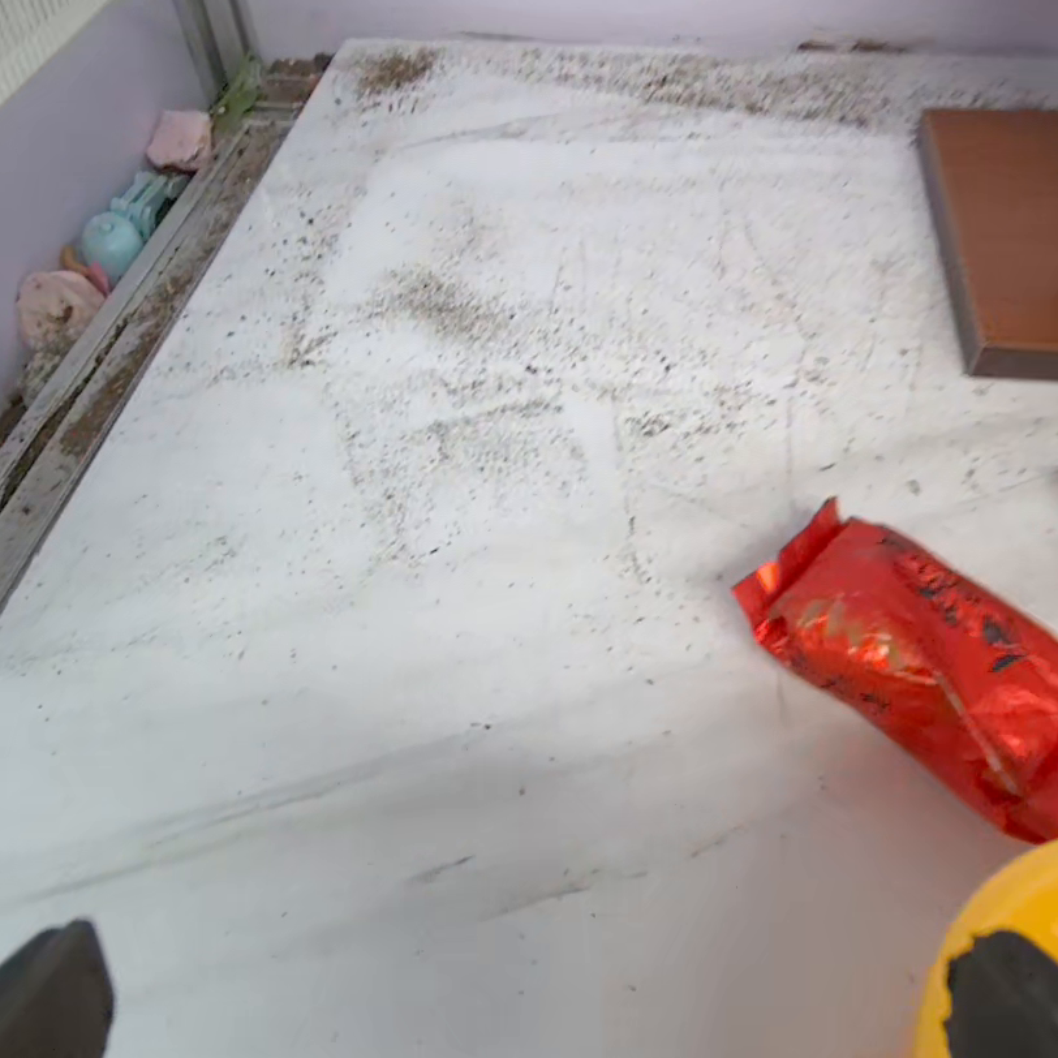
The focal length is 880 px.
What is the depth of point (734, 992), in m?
0.21
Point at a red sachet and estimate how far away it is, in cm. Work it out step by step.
Position in the image: (868, 616)
Opposite edges: (885, 732), (990, 595)
Size in pixels = sqrt((990 - 885)**2 + (732 - 595)**2) = 173 px
Actual size ~ 4.8 cm
Depth = focal length * actual size / size in pixels = 880 * 4.8 / 173 = 24.4 cm
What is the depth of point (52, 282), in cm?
42.2
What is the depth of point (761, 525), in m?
0.29
